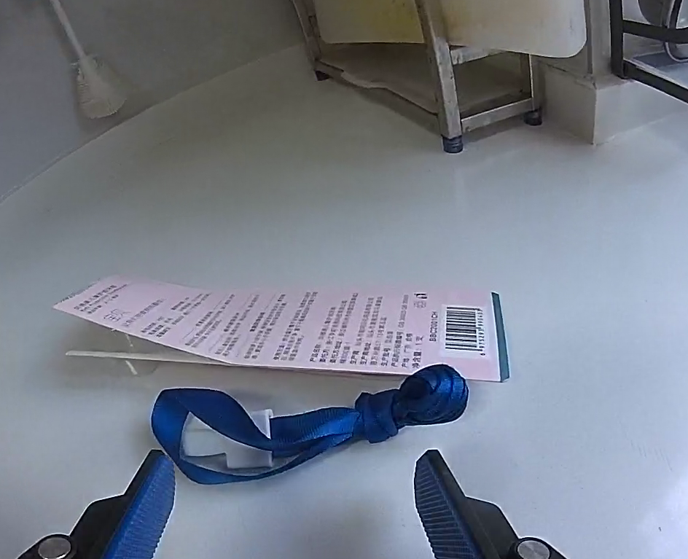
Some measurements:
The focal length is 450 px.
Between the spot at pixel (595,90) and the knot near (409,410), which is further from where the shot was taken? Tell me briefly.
The spot at pixel (595,90) is further.
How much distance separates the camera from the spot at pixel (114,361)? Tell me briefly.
Roughly 20.2 centimetres from the viewpoint.
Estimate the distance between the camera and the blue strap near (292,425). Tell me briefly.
14.1 centimetres or so.
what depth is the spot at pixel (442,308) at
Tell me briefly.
It's about 17.3 centimetres away.
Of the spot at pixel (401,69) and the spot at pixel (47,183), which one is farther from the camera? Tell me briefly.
the spot at pixel (47,183)
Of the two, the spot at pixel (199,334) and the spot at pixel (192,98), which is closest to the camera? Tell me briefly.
The spot at pixel (199,334), I think.
